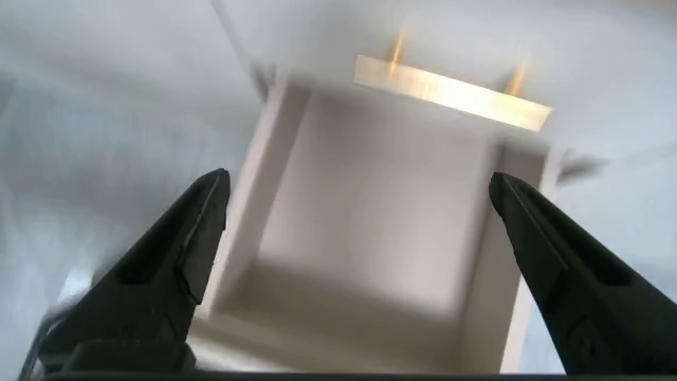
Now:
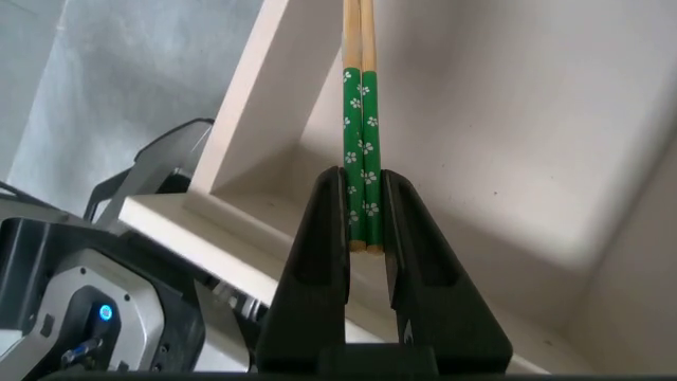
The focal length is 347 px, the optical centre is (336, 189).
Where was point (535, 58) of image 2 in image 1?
[408, 188]
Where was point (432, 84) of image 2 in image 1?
[348, 210]
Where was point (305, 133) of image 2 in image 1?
[263, 254]
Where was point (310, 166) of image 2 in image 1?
[270, 278]
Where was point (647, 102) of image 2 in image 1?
[475, 209]
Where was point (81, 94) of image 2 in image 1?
[16, 226]
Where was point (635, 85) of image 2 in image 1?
[466, 200]
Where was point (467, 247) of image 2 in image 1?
[390, 319]
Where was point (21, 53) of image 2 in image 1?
out of view
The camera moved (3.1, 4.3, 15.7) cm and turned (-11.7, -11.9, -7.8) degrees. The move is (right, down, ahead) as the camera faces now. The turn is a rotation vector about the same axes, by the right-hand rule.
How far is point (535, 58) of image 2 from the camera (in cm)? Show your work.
In image 1: (408, 188)
Lens distortion: small
With the camera's turn undone = (408, 188) rotated by (11.7, 11.9, 7.8) degrees = (495, 130)
Parallax in y = 130 - 58 = 72 px
Pixels from centre = 130 - 189 = -59 px
Depth = (focal length * move down - pixels from centre * move ahead) / parallax = (347 * 4.3 - (-59) * 15.7) / 72 = (1492.1 - (-926.3)) / 72 = 2418.4 / 72 = 33.6 cm
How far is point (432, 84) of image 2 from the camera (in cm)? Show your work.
In image 1: (348, 210)
Lens distortion: small
With the camera's turn undone = (348, 210) rotated by (11.7, 11.9, 7.8) degrees = (424, 145)
Parallax in y = 145 - 84 = 61 px
Pixels from centre = 145 - 189 = -44 px
Depth = (focal length * move down - pixels from centre * move ahead) / parallax = (347 * 4.3 - (-44) * 15.7) / 61 = (1492.1 - (-690.8)) / 61 = 2182.9 / 61 = 35.8 cm
